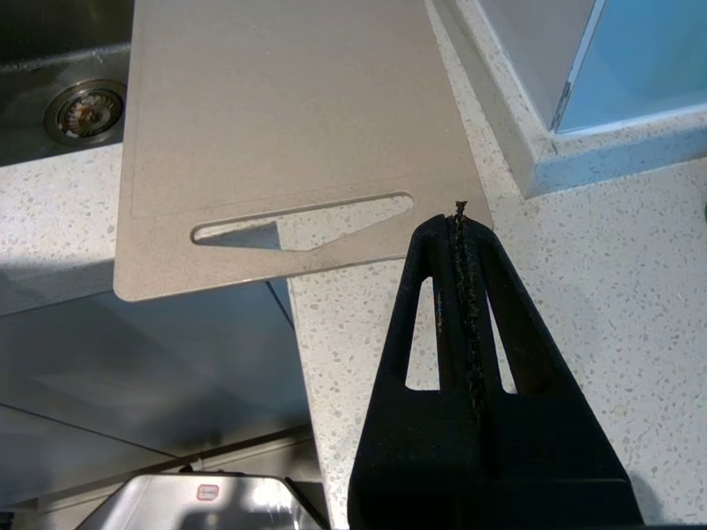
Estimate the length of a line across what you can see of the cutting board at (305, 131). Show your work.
Actual size ≈ 25.5 cm
Endpoints: (125, 131), (464, 131)
Size in pixels = 464 − 125 = 339 px
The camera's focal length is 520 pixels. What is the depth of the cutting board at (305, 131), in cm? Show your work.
Distance from the camera = focal length × actual size ÷ size in pixels = 520 × 25.5 ÷ 339 = 39.1 cm
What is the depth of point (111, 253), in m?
0.35
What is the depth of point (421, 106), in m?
0.39
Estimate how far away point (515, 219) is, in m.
0.35
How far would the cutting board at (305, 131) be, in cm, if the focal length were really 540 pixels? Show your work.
Distance from the camera = focal length × actual size ÷ size in pixels = 540 × 25.5 ÷ 339 = 40.6 cm
